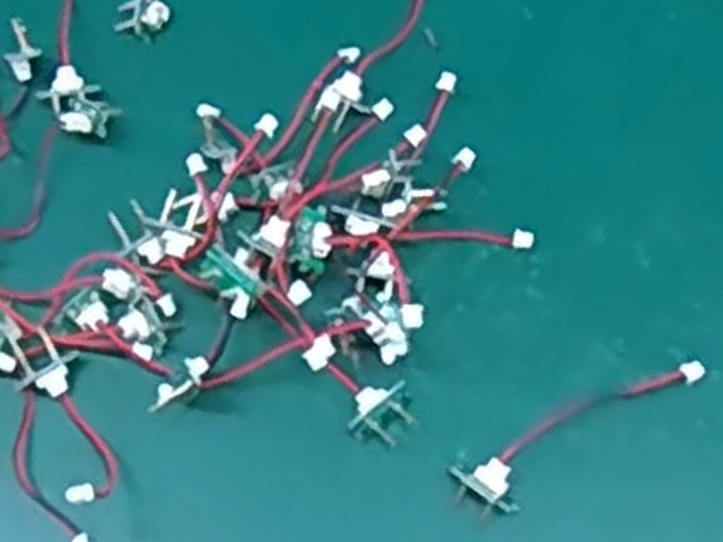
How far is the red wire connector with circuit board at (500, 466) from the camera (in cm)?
27.4
